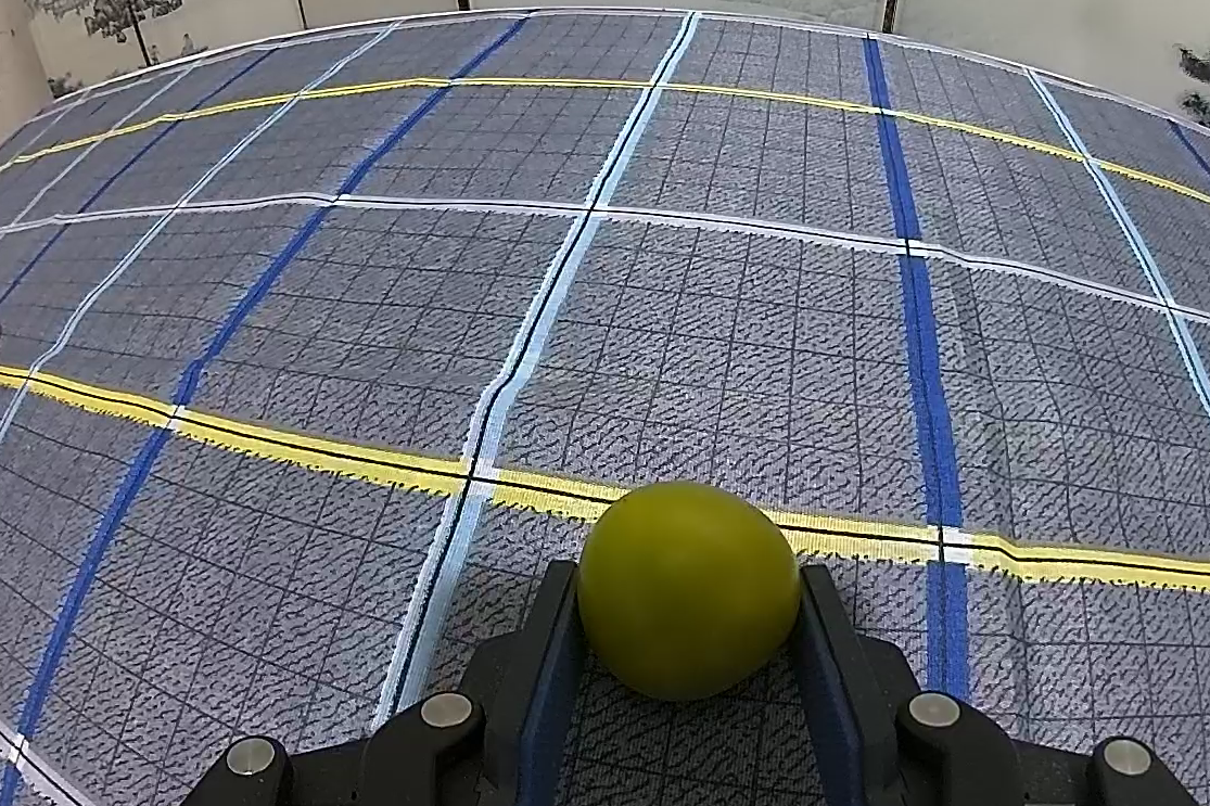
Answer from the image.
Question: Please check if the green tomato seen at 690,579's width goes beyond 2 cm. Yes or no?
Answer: Yes.

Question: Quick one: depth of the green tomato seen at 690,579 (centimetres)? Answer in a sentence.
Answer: In camera coordinates, the green tomato seen at 690,579 has a depth of 9.7 cm.

